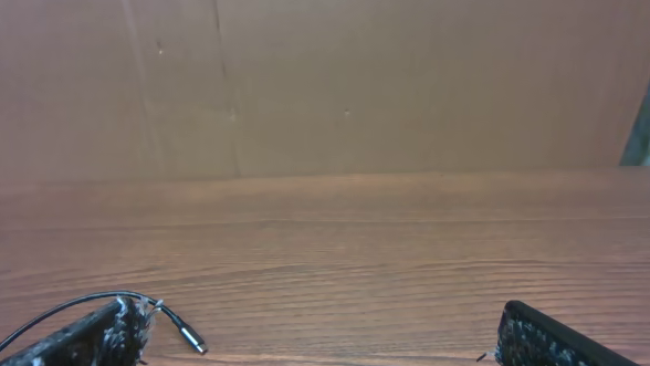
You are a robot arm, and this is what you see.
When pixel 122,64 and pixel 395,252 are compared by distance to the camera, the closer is pixel 395,252.
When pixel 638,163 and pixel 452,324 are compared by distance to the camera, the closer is pixel 452,324.
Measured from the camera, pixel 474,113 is 0.588 metres away.
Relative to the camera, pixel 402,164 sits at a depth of 0.629 metres.
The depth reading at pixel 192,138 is 0.625 metres.
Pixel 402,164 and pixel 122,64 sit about 0.493 metres from each other.
